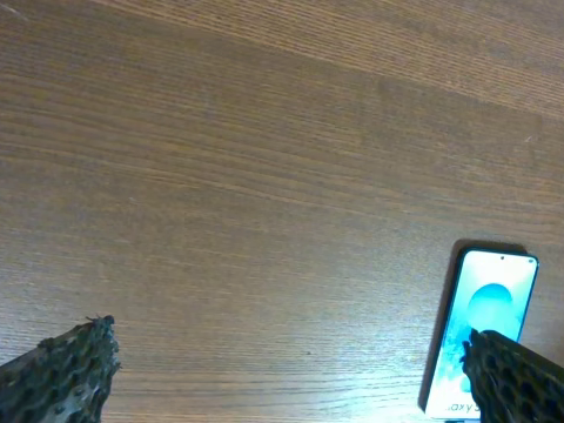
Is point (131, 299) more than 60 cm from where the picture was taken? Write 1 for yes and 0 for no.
0

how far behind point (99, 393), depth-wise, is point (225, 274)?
~19.3 cm

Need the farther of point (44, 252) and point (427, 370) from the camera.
point (427, 370)

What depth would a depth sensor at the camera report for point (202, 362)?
~29.2 cm

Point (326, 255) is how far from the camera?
~29.4 cm

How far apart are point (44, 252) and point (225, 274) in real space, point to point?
~12.1 cm

